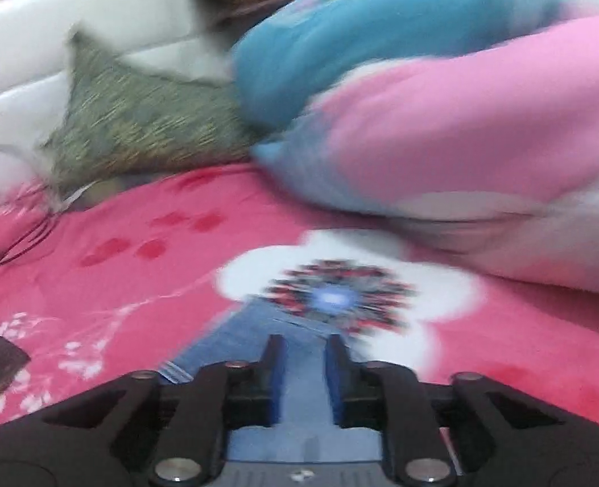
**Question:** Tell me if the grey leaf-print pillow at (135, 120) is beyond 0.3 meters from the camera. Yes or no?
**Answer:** yes

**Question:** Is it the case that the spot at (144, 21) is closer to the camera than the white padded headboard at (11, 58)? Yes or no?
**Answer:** no

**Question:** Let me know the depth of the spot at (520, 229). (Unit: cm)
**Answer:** 35.5

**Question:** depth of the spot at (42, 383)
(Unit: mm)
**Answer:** 335

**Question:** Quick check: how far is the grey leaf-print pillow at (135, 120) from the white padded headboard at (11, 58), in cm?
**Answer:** 35.7

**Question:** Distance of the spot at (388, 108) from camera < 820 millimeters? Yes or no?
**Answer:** yes

